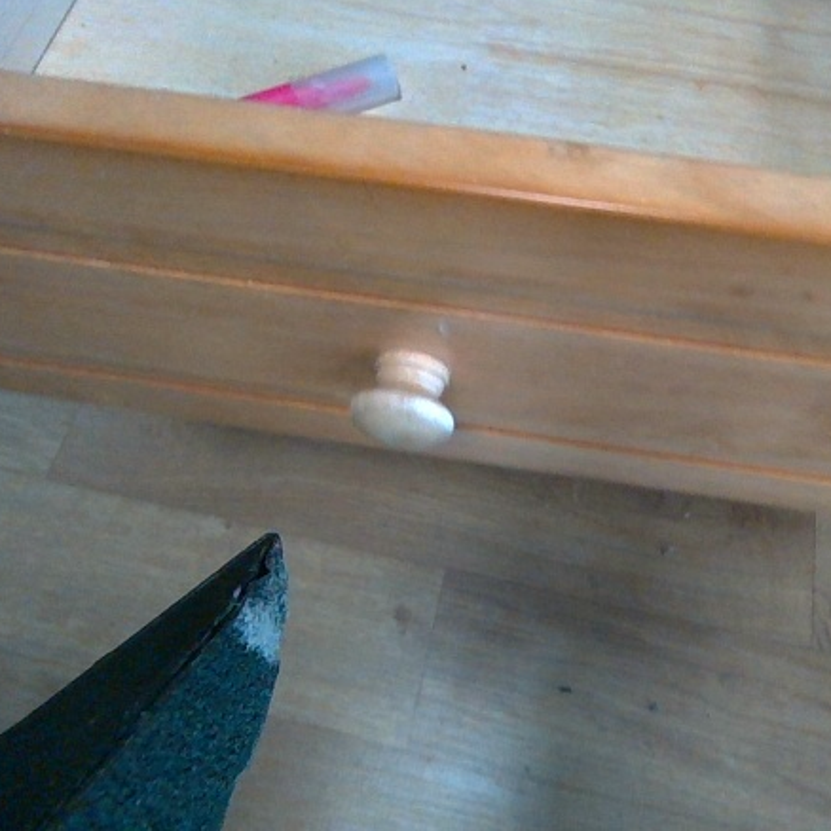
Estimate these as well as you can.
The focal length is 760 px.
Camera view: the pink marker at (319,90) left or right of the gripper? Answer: left
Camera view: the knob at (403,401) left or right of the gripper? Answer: left
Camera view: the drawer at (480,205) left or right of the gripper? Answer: left
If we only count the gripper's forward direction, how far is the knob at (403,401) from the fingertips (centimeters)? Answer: 6.9
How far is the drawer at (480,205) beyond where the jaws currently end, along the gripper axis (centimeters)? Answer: 4.7
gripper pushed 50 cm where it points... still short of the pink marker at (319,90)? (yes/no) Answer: No.
